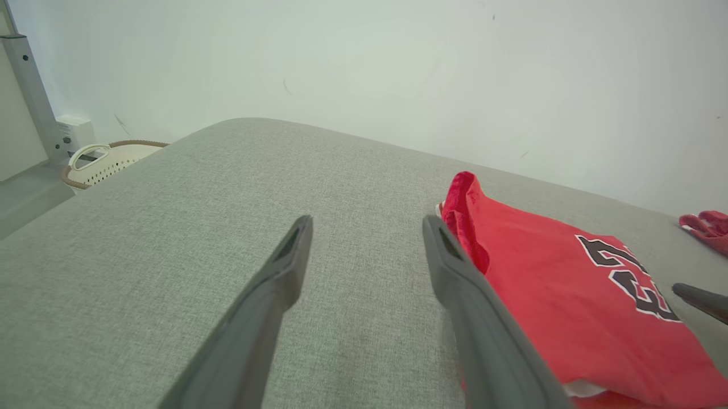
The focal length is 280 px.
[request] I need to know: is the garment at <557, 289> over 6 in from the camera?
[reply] Yes
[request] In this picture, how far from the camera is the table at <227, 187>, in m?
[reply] It's about 0.280 m away.
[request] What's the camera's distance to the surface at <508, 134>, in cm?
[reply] The surface at <508, 134> sits about 60.9 cm away.
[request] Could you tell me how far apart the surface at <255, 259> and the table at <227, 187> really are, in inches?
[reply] roughly 4.1 in
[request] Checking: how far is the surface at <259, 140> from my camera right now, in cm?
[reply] 38.8 cm from the camera.
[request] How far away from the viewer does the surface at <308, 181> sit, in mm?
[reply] 307 mm, roughly.
